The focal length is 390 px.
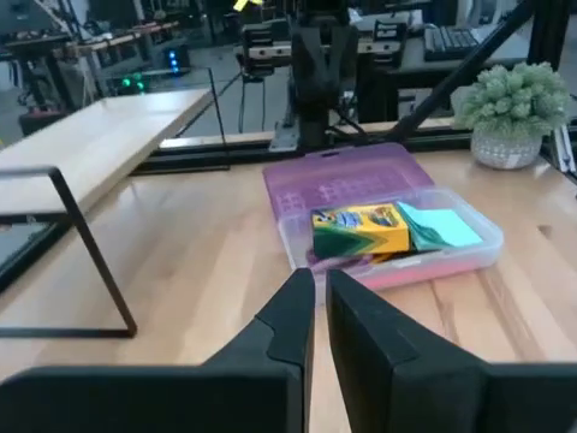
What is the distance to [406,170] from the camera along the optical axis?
1.806 ft

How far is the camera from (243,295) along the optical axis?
0.40 metres

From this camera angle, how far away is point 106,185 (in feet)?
1.11

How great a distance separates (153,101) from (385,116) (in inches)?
24.39

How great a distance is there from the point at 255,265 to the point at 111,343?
16.6 centimetres

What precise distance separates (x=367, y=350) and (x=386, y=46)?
44.4 centimetres

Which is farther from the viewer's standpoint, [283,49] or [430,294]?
[283,49]

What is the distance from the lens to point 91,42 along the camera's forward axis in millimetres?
3632

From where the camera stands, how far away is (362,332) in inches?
2.82

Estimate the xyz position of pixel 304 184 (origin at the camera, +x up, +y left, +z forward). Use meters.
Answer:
(0.046, -0.023, 0.571)

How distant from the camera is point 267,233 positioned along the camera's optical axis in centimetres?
50.1

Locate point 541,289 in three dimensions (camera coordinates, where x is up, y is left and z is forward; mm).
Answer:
(-68, -237, 363)

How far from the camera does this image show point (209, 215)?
0.56 metres

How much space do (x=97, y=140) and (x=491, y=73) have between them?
52.2 centimetres

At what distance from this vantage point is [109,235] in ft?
1.78

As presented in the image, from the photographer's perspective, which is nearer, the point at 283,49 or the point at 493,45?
the point at 283,49

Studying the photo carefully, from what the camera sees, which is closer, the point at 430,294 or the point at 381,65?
the point at 430,294

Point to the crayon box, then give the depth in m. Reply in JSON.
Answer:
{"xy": [360, 229], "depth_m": 0.401}
